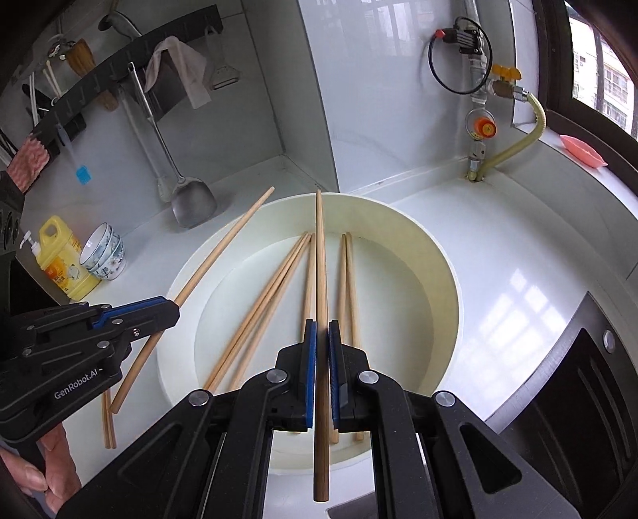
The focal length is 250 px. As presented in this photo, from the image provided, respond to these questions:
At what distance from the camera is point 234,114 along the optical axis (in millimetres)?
418

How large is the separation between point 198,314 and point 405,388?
0.806 ft

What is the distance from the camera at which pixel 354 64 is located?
8.64 inches

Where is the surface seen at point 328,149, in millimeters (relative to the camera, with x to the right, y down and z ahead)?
(11, -165, 300)

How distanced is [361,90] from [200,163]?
38.1cm

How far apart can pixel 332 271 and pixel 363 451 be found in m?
0.20

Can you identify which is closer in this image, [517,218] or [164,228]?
[517,218]

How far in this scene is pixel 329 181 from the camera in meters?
0.36

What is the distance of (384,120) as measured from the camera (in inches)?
11.41

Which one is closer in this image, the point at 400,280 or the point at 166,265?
the point at 400,280

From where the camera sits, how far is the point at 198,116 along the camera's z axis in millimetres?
385

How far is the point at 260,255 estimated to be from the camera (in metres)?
0.32

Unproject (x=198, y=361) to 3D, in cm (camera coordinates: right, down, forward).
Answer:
(-13.6, 10.0, 23.6)

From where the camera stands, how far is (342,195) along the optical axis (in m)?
0.28

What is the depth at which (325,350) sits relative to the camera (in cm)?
10.8

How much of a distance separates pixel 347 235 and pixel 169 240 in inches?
15.47

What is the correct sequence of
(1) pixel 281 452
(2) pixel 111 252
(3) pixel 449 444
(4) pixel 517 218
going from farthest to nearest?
1. (2) pixel 111 252
2. (4) pixel 517 218
3. (1) pixel 281 452
4. (3) pixel 449 444
